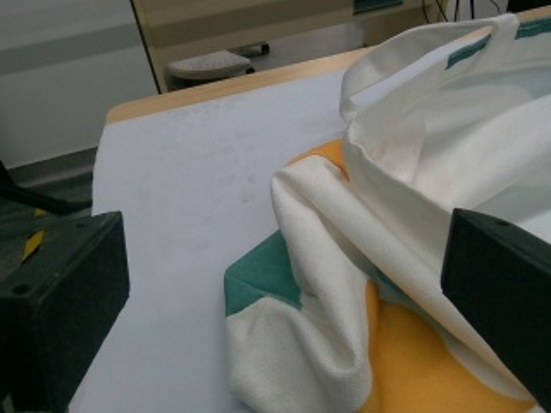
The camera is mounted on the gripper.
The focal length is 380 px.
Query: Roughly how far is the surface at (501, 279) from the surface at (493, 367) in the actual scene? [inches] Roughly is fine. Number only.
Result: 4
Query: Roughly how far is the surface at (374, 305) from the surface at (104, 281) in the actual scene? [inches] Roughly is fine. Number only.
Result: 5
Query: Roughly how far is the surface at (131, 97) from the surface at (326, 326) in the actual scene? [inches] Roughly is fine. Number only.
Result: 52
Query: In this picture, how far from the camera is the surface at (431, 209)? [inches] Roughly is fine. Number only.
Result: 6
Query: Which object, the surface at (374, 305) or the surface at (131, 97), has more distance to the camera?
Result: surface at (131, 97)
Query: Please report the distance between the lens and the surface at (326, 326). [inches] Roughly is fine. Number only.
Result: 6
